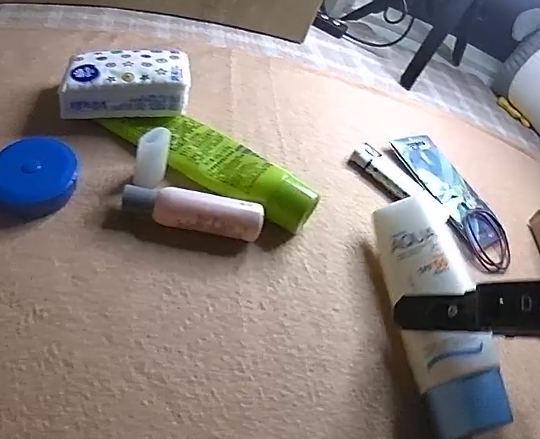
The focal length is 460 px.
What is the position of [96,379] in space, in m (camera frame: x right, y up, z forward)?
(-0.074, -0.064, 0.177)

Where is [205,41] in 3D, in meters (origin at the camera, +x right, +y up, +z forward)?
(-0.056, 0.160, 0.387)

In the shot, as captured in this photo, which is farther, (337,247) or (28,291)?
(337,247)

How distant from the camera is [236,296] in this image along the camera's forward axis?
0.745 feet

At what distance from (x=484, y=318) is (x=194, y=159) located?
0.175m

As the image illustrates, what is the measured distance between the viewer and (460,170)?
0.392 meters

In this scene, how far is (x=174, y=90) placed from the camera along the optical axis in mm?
264

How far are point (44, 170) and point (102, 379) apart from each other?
0.114 meters

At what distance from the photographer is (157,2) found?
0.389 metres

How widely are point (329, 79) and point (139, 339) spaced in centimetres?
29.8

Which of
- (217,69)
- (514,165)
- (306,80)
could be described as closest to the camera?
(217,69)

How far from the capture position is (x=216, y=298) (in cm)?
22.2

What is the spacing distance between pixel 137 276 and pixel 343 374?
0.112 metres

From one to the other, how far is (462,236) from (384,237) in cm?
10.1

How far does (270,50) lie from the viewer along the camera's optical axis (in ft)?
1.351

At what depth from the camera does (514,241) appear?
0.359m

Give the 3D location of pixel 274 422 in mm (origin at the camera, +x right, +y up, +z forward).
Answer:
(2, -89, 191)

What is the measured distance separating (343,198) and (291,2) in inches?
8.90

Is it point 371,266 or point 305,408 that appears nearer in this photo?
point 305,408

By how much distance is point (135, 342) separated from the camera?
0.194m

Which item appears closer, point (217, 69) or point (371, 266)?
point (371, 266)

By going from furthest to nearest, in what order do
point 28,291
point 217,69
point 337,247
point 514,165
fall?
point 514,165 → point 217,69 → point 337,247 → point 28,291

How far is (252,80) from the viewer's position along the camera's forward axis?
36.0 cm
